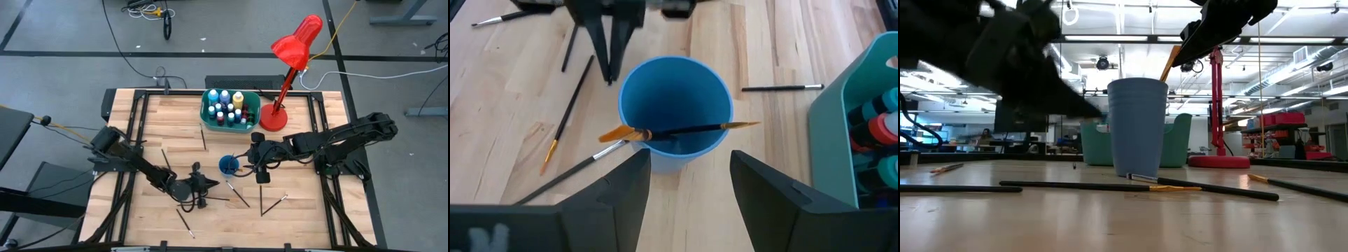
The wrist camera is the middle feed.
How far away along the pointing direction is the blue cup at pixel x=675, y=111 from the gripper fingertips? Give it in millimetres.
Around 132 mm
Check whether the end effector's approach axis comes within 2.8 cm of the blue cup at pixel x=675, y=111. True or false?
True
